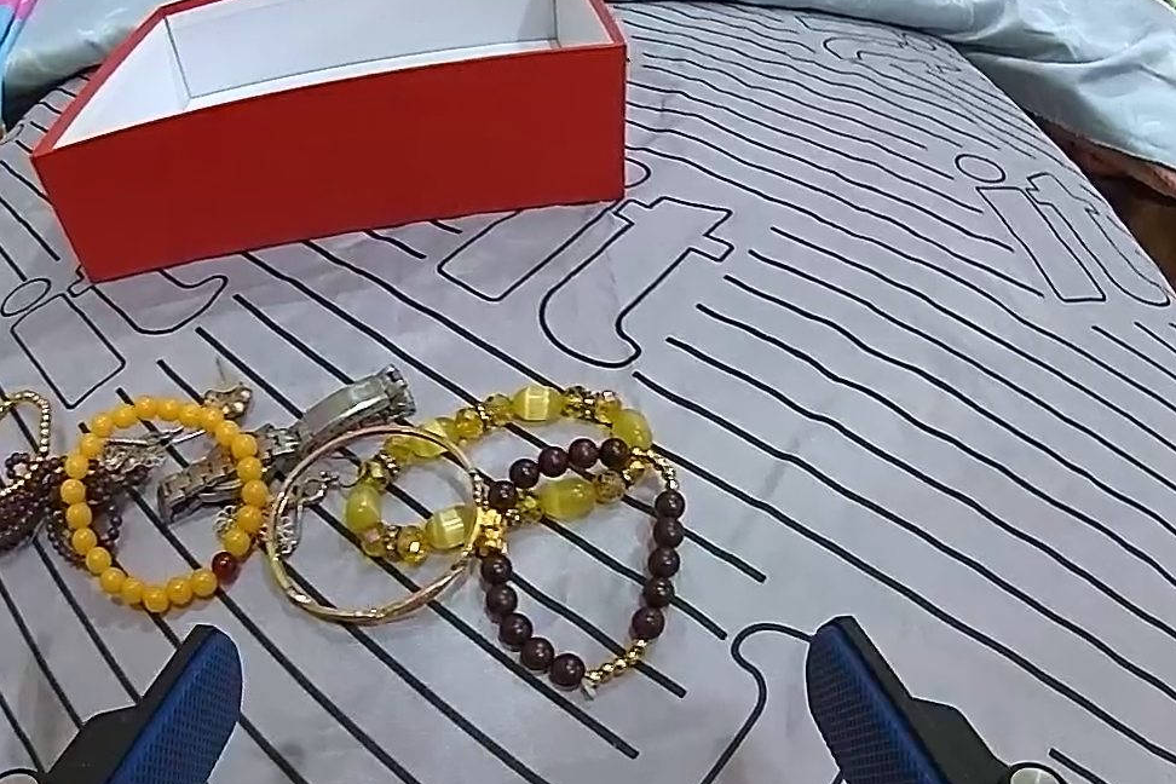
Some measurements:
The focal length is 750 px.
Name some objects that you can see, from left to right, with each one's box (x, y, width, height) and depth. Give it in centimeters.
1. orange bead bracelet: [58, 398, 213, 217]; 19.6 cm
2. silver wristwatch: [156, 368, 258, 155]; 21.6 cm
3. dark brown bead bracelet: [479, 437, 207, 255]; 19.7 cm

